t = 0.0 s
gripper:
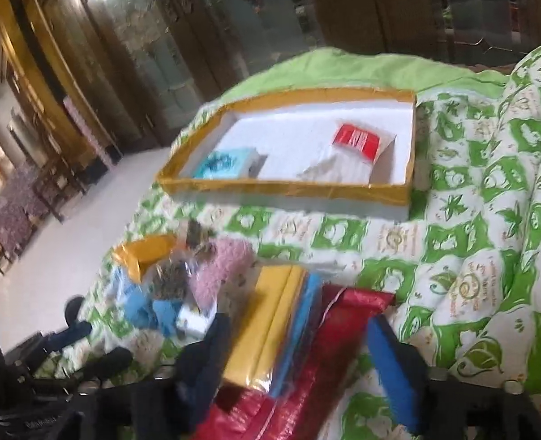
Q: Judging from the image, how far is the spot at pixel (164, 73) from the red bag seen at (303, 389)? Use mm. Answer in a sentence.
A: The vector from the spot at pixel (164, 73) to the red bag seen at (303, 389) has a length of 1772 millimeters.
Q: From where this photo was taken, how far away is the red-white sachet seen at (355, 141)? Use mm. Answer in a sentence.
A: The red-white sachet seen at (355, 141) lies at roughly 238 millimeters from the camera.
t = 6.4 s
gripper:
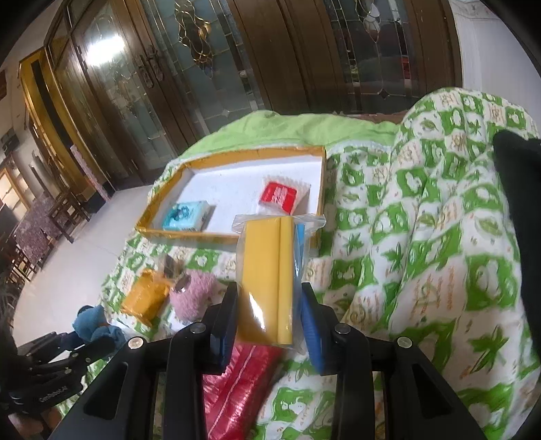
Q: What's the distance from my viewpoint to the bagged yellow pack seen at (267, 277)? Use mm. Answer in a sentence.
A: From the lens, the bagged yellow pack seen at (267, 277) is about 111 millimeters away.
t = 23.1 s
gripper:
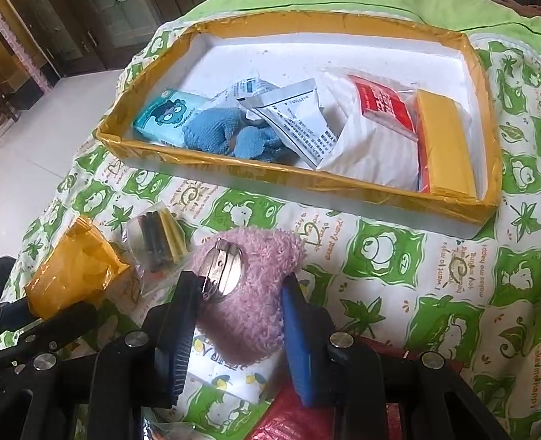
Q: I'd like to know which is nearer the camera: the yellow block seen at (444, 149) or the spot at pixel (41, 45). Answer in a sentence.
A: Of the yellow block seen at (444, 149) and the spot at pixel (41, 45), the camera is closer to the yellow block seen at (444, 149).
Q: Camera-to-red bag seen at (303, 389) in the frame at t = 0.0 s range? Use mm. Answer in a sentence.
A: The red bag seen at (303, 389) in the frame at t = 0.0 s is at a depth of 131 millimeters.
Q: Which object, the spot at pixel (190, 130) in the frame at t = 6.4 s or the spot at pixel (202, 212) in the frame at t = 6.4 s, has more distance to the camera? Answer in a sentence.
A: Comparing the spot at pixel (202, 212) in the frame at t = 6.4 s and the spot at pixel (190, 130) in the frame at t = 6.4 s, the more distant object is the spot at pixel (190, 130) in the frame at t = 6.4 s.
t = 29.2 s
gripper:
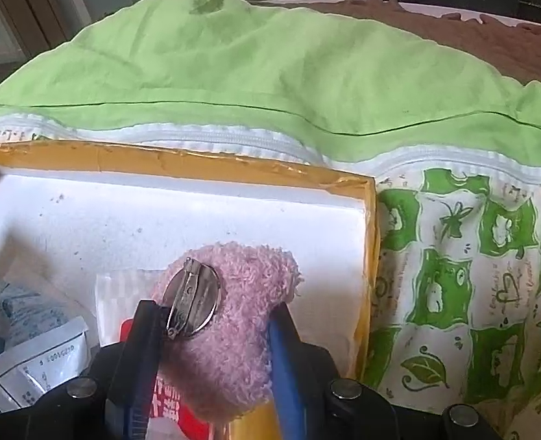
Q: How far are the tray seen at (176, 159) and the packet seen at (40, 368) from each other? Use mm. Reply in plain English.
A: Straight-line distance, the tray seen at (176, 159) to the packet seen at (40, 368): 134 millimeters.
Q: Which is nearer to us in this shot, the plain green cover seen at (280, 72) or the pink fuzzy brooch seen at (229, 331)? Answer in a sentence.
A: Comparing how far the plain green cover seen at (280, 72) and the pink fuzzy brooch seen at (229, 331) are from the camera, the nearer is the pink fuzzy brooch.
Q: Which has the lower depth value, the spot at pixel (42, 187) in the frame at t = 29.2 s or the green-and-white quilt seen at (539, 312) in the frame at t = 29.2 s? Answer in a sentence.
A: The spot at pixel (42, 187) in the frame at t = 29.2 s and the green-and-white quilt seen at (539, 312) in the frame at t = 29.2 s differ in depth, and the closer of them is the green-and-white quilt seen at (539, 312) in the frame at t = 29.2 s.
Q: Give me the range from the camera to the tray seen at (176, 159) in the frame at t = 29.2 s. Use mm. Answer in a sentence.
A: The tray seen at (176, 159) in the frame at t = 29.2 s is at a depth of 217 millimeters.
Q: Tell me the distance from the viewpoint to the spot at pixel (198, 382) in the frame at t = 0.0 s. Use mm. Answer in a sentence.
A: The picture puts the spot at pixel (198, 382) in the frame at t = 0.0 s at a depth of 70 millimeters.
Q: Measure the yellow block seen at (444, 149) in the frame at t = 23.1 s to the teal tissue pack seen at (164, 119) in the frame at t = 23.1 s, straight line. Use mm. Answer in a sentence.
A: The estimated distance from the teal tissue pack seen at (164, 119) in the frame at t = 23.1 s to the yellow block seen at (444, 149) in the frame at t = 23.1 s is 216 millimeters.
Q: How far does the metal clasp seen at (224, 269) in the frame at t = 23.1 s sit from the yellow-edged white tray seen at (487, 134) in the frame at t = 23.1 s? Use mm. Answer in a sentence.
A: As the crow flies, the yellow-edged white tray seen at (487, 134) in the frame at t = 23.1 s to the metal clasp seen at (224, 269) in the frame at t = 23.1 s is 174 millimeters.
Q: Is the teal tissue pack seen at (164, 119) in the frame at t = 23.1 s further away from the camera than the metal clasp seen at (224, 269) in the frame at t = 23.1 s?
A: Yep.
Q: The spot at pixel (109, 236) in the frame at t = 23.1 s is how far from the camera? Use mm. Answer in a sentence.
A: The spot at pixel (109, 236) in the frame at t = 23.1 s lies at roughly 218 millimeters from the camera.
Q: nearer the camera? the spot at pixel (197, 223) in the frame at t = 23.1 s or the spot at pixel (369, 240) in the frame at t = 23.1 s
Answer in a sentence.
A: In the comparison between the spot at pixel (197, 223) in the frame at t = 23.1 s and the spot at pixel (369, 240) in the frame at t = 23.1 s, the closer to the camera is the spot at pixel (369, 240) in the frame at t = 23.1 s.
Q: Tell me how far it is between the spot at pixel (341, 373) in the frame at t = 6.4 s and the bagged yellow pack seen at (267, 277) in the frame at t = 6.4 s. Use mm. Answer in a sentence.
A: The vector from the spot at pixel (341, 373) in the frame at t = 6.4 s to the bagged yellow pack seen at (267, 277) in the frame at t = 6.4 s has a length of 66 millimeters.
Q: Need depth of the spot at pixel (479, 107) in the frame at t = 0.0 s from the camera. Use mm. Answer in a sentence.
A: The spot at pixel (479, 107) in the frame at t = 0.0 s sits 251 millimeters from the camera.
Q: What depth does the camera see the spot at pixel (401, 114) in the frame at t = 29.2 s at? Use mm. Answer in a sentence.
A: The camera is separated from the spot at pixel (401, 114) in the frame at t = 29.2 s by 242 millimeters.
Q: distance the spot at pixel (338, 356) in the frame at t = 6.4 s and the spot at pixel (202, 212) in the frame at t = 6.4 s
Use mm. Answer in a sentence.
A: The 3D distance between the spot at pixel (338, 356) in the frame at t = 6.4 s and the spot at pixel (202, 212) in the frame at t = 6.4 s comes to 295 millimeters.
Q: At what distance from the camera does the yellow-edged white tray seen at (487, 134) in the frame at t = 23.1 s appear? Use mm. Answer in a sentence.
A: The yellow-edged white tray seen at (487, 134) in the frame at t = 23.1 s is at a depth of 154 millimeters.
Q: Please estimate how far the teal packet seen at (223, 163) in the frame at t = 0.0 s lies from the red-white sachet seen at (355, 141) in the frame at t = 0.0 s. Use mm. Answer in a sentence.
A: Going straight from the teal packet seen at (223, 163) in the frame at t = 0.0 s to the red-white sachet seen at (355, 141) in the frame at t = 0.0 s covers 162 millimeters.
